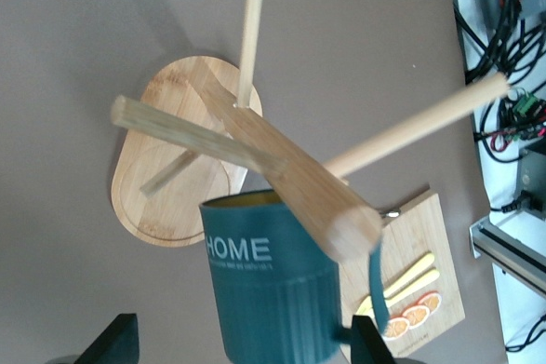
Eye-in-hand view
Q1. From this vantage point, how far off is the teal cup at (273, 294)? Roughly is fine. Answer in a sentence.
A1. Looking through the camera, the teal cup at (273, 294) is about 7 inches away.

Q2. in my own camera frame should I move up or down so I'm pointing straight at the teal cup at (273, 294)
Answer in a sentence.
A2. To face the teal cup at (273, 294) head-on, the arm should shift in its camera frame up.

